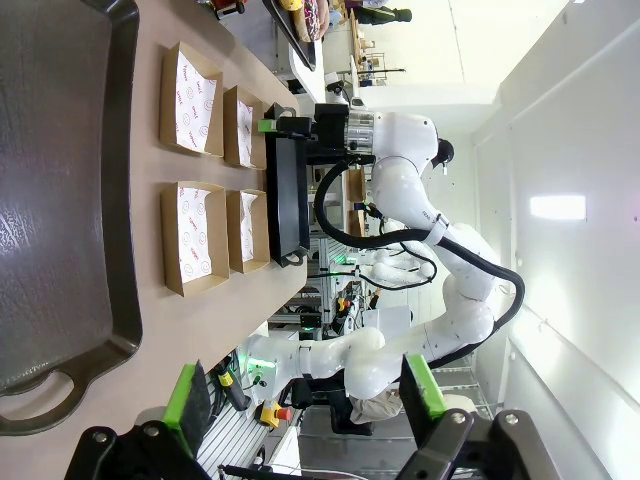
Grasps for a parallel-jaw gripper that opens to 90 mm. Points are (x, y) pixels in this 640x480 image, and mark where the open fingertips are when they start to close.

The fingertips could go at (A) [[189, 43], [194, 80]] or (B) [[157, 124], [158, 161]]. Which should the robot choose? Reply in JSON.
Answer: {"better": "A", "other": "misses"}

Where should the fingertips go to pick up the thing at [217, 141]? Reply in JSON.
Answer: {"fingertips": [[203, 137], [203, 167]]}

